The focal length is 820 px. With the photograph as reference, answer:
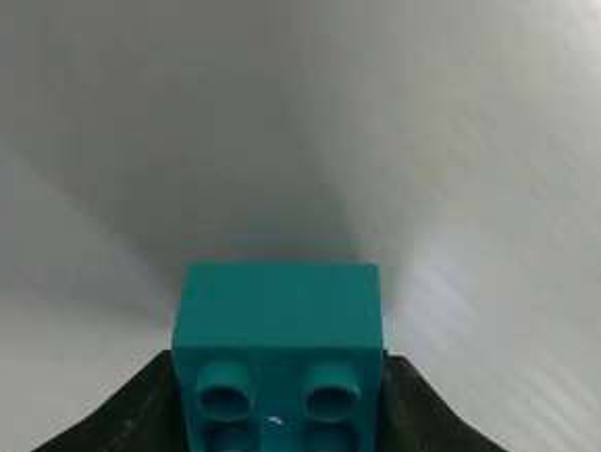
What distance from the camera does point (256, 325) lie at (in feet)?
0.413

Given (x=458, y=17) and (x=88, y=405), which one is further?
(x=88, y=405)

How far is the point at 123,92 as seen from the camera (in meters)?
0.127

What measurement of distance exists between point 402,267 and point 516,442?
0.179 feet

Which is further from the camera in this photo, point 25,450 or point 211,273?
point 25,450

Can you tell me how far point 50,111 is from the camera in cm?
12.9

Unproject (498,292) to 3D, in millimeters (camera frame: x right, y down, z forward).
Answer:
(36, 12, 147)

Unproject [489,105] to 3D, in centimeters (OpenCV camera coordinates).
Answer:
(2.9, -1.8, 12.5)

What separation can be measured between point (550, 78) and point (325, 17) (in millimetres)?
35

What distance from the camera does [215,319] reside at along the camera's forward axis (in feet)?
0.418

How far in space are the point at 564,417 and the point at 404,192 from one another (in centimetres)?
6.6

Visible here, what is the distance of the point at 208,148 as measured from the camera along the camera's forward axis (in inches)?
5.19

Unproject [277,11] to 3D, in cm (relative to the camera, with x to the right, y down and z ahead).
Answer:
(-0.3, -3.1, 11.8)

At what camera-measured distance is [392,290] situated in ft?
0.483

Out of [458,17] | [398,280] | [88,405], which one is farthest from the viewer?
[88,405]

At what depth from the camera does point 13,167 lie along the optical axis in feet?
0.444

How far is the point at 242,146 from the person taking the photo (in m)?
0.131

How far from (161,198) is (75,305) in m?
0.030

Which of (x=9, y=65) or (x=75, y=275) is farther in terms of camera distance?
(x=75, y=275)

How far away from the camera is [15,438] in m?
0.175

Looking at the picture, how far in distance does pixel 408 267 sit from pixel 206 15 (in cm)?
5.6

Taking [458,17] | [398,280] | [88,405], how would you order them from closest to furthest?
1. [458,17]
2. [398,280]
3. [88,405]

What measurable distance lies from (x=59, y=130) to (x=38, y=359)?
0.053m
